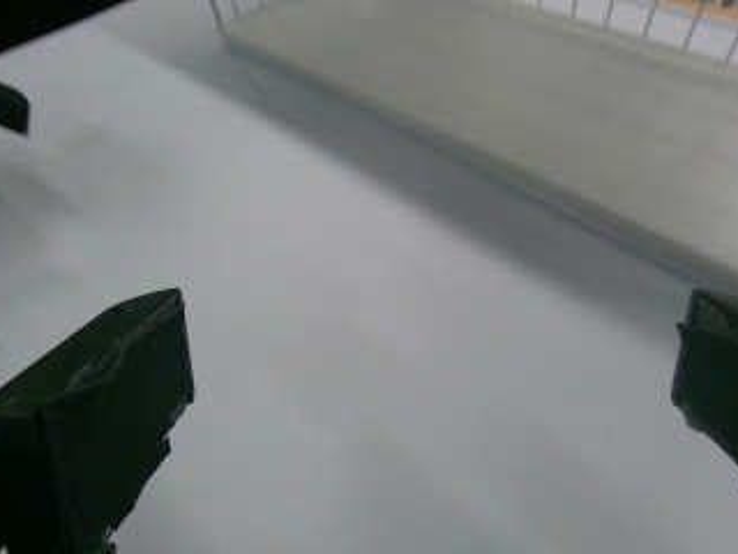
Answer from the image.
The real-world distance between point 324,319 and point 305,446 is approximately 57 millimetres.
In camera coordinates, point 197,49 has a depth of 385 millimetres.
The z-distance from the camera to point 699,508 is 163 millimetres.
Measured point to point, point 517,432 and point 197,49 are 359 millimetres apart.
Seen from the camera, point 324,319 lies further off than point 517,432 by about 41 millimetres.
